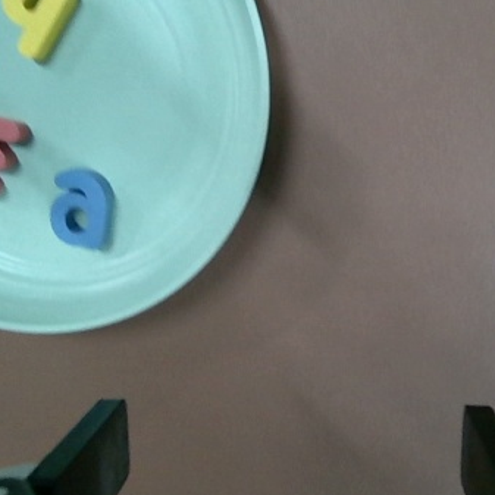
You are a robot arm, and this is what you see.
is the gripper right of the green plate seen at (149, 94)
=> Yes.
Going 5.3cm along the direction the fingers point: short of the green plate still?
=> Yes.
Compute the up-down displacement of the green plate from the gripper's pointing axis in the end effector's frame. Answer in centimetres. Number only. Count up as positive.
=> 10.7
